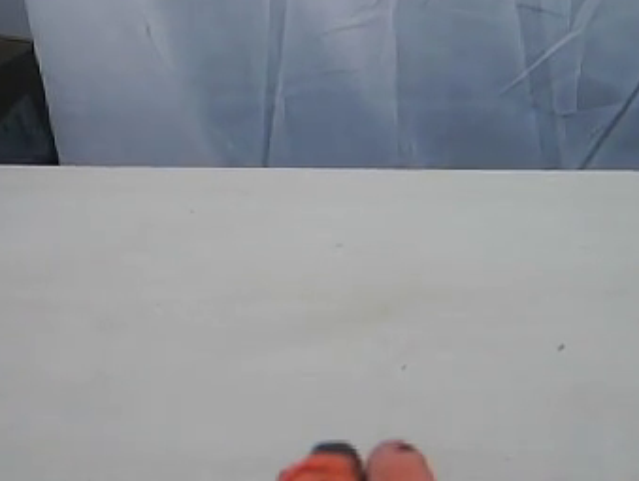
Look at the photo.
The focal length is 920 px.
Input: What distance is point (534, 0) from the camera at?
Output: 75.9 centimeters
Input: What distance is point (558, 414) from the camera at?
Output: 43.5 centimeters
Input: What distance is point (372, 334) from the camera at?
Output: 50.1 centimeters
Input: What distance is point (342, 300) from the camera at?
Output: 53.3 centimeters
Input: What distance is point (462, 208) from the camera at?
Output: 63.6 centimeters
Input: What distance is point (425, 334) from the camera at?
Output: 49.8 centimeters
